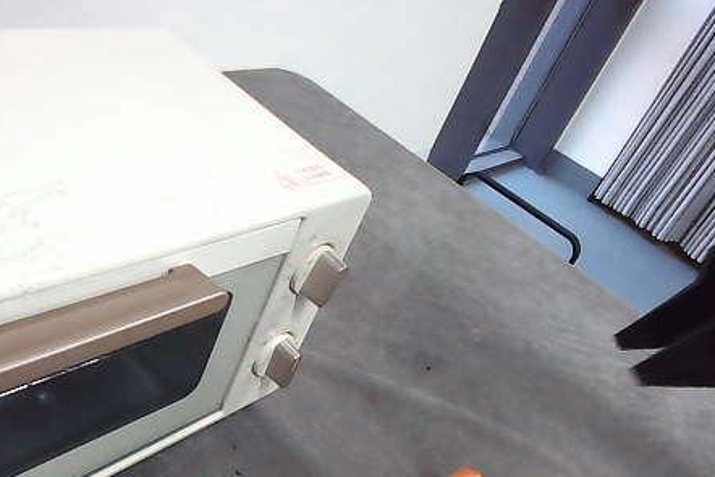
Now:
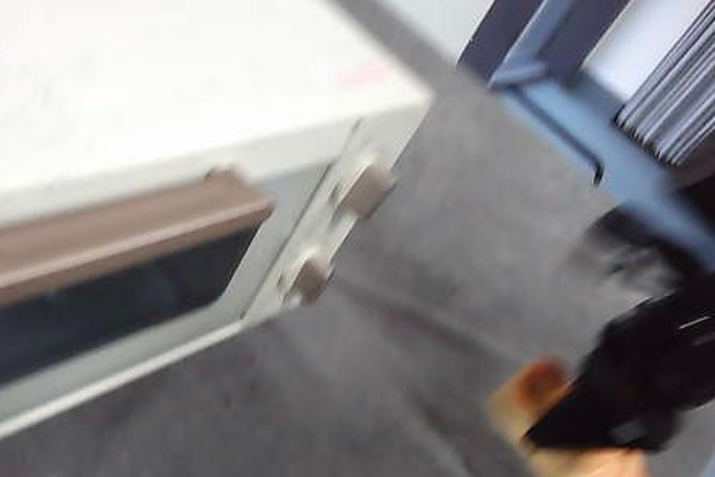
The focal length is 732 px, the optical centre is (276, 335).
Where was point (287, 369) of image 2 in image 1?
[270, 452]
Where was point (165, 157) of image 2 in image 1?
[129, 262]
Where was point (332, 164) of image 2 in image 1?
[285, 257]
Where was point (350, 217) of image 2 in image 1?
[312, 305]
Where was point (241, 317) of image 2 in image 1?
[221, 405]
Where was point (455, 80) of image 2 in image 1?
[419, 173]
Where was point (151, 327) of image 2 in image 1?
[134, 419]
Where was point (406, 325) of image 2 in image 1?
[385, 403]
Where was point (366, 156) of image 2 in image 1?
[316, 248]
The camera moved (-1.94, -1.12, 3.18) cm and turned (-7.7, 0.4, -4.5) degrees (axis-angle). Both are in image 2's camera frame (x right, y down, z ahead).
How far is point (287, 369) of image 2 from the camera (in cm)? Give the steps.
Match in image 1: (270, 452)
Lens distortion: small
Corrected for the turn = (270, 452) rotated by (7.7, -0.4, 4.5) degrees = (260, 352)
Disparity in x = 260 - 287 = -27 px
Pixels from centre = 260 - 276 = -16 px
Depth = (focal length * move right - pixels from centre * move ahead) / disparity = (732 * (-1.94) - (-16) * 3.18) / (-27) = (-1420.08 - (-50.88)) / (-27) = -1369.2 / (-27) = 50.7 cm
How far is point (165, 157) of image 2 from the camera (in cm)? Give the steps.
Match in image 1: (129, 262)
Lens distortion: small
Corrected for the turn = (129, 262) rotated by (7.7, -0.4, 4.5) degrees = (130, 149)
Disparity in x = 130 - 165 = -35 px
Pixels from centre = 130 - 276 = -146 px
Depth = (focal length * move right - pixels from centre * move ahead) / disparity = (732 * (-1.94) - (-146) * 3.18) / (-35) = (-1420.08 - (-464.28)) / (-35) = -955.8 / (-35) = 27.3 cm
